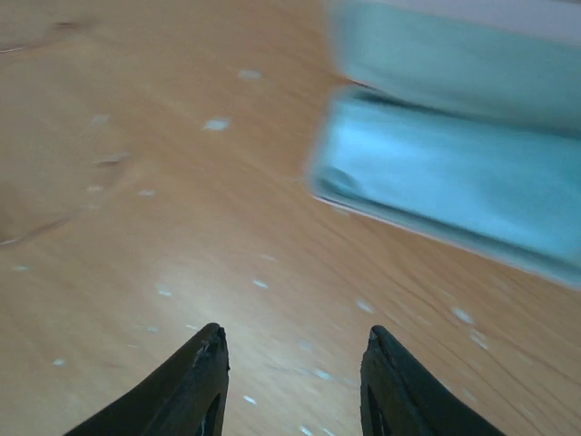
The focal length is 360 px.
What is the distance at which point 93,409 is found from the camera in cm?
27.1

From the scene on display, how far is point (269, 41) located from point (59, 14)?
0.171 meters

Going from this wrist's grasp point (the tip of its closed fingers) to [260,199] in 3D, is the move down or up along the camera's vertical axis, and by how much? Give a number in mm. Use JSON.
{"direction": "up", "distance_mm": 44}

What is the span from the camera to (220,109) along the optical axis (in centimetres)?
23.6

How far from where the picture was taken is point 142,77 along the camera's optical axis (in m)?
0.250

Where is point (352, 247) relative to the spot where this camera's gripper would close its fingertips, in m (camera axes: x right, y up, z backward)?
(0.037, 0.014, -0.122)

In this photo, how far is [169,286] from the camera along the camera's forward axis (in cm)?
25.0

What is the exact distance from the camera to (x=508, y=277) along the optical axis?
19.6 centimetres

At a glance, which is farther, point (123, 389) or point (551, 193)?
point (123, 389)

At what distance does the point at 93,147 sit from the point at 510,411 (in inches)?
12.66

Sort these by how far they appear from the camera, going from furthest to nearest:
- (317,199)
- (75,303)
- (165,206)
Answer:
(75,303) > (165,206) > (317,199)

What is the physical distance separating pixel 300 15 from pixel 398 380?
0.220 metres

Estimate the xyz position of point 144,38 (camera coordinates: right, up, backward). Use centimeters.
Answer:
(-10.3, 12.5, -24.9)

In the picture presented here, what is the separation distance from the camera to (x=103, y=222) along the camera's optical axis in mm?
263

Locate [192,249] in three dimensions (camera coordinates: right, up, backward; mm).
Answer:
(-68, -23, -245)

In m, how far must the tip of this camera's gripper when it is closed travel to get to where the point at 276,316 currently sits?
0.140

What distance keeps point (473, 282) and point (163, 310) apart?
0.203m

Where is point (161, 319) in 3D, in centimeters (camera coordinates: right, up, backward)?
(-9.2, -7.4, -25.3)

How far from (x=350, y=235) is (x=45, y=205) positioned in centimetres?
23.6

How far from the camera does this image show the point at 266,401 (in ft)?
0.771

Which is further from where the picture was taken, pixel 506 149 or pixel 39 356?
pixel 39 356

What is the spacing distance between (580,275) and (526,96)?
98mm

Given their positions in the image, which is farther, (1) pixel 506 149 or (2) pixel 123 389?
(2) pixel 123 389

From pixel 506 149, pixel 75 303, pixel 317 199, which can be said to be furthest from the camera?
pixel 75 303

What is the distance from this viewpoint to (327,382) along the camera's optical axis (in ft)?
0.736

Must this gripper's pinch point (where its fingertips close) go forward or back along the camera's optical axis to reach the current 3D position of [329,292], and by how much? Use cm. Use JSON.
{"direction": "forward", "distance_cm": 12.7}

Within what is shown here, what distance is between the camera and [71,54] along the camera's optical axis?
26.5 centimetres
